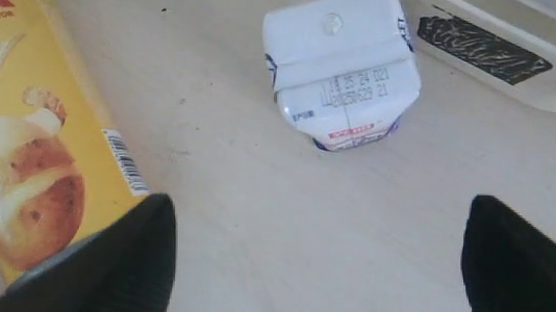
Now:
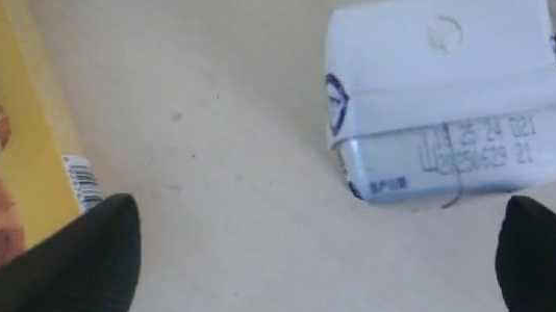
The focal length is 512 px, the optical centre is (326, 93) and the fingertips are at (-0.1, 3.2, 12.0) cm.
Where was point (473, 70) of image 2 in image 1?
[350, 43]
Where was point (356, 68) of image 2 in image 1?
[280, 48]
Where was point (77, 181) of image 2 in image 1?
[114, 146]
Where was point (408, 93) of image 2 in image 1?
[312, 60]
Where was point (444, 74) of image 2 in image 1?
[332, 47]
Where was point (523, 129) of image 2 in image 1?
[381, 76]
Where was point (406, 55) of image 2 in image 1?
[310, 38]
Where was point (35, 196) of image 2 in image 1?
[87, 155]
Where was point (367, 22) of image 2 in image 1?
[285, 20]
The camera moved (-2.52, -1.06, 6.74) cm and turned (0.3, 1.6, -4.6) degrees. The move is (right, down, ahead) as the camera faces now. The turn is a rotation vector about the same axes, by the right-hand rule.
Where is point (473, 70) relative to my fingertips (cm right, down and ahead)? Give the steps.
In image 1: (350, 43)
Lens distortion: small
Corrected for the turn = (350, 43) rotated by (-0.3, -1.6, 4.6) degrees = (340, 47)
Parallax in x = 340 − 473 = -133 px
Pixels from centre = 340 − 326 = 14 px
Depth = (focal length × move right − pixels from centre × move ahead) / parallax = (512 × (-2.52) − 14 × 6.74) / (-133) = (-1290.24 − 94.36) / (-133) = -1384.6 / (-133) = 10.4 cm
Right of the camera = (x − centre x) × depth / focal length = (473 − 326) × 10.4 / 512 = 3.0 cm
Down from the camera = (y − centre y) × depth / focal length = (70 − 93) × 10.4 / 512 = -0.5 cm
Offset = (right, down, depth) − fingertips = (3.0, -0.5, 10.4) − (-0.1, 3.2, 12.0) = (3.1, -3.7, -1.6) cm
Between the fingers? no
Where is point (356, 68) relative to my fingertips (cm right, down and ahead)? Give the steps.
In image 1: (280, 48)
Lens distortion: small
Corrected for the turn = (280, 48) rotated by (-0.3, -1.6, 4.6) degrees = (269, 46)
Parallax in x = 269 − 356 = -87 px
Pixels from centre = 269 − 326 = -57 px
Depth = (focal length × move right − pixels from centre × move ahead) / parallax = (512 × (-2.52) − (-57) × 6.74) / (-87) = (-1290.24 − (-384.18)) / (-87) = -906.06 / (-87) = 10.4 cm
Right of the camera = (x − centre x) × depth / focal length = (356 − 326) × 10.4 / 512 = 0.6 cm
Down from the camera = (y − centre y) × depth / focal length = (68 − 93) × 10.4 / 512 = -0.5 cm
Offset = (right, down, depth) − fingertips = (0.6, -0.5, 10.4) − (-0.1, 3.2, 12.0) = (0.7, -3.7, -1.6) cm
Between the fingers? no
